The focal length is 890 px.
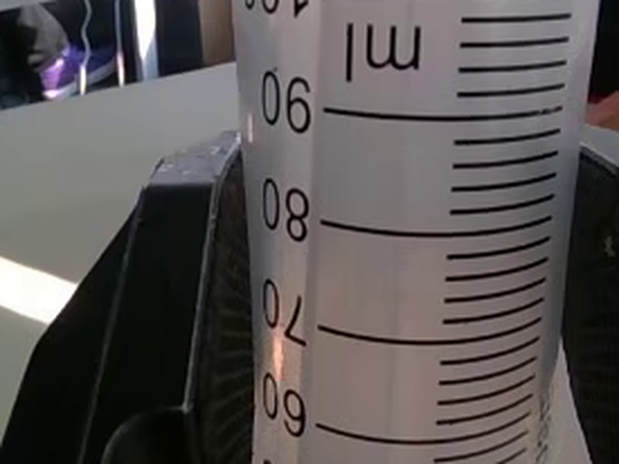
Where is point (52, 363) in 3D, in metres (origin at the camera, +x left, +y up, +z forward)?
(0.018, -0.009, 0.065)

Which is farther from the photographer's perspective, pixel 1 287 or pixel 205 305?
pixel 1 287

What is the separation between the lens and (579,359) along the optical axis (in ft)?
0.292

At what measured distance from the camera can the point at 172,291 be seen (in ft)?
0.223

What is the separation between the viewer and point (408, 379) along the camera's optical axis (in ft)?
0.280

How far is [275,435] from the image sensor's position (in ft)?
0.307

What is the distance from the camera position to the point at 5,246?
0.412m

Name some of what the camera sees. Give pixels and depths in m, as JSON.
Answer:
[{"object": "barrel", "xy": [408, 39], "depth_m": 0.071}]

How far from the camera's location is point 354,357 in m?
0.085

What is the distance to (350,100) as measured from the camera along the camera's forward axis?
0.074 meters

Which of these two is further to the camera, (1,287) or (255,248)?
(1,287)

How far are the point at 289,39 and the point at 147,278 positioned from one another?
0.078ft

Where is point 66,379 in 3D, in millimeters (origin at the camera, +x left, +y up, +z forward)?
(17, -10, 64)

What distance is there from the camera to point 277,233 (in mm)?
84

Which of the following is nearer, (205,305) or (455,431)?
(205,305)

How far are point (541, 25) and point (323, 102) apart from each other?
19 mm
